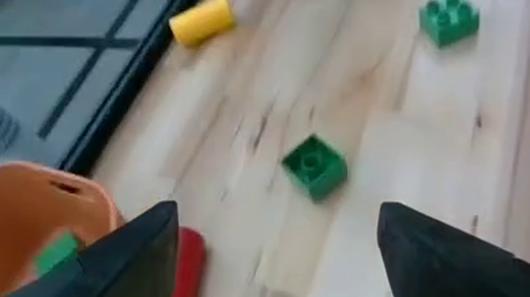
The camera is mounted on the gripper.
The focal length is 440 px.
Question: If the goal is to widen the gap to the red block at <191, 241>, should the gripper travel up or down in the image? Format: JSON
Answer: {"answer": "up"}

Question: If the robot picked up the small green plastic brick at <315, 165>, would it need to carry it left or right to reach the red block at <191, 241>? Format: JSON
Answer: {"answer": "left"}

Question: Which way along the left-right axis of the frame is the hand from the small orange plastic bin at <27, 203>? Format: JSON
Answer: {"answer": "right"}

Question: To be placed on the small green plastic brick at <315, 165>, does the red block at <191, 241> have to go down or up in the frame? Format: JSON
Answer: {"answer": "up"}

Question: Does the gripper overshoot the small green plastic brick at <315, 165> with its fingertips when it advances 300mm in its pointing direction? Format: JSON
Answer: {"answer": true}

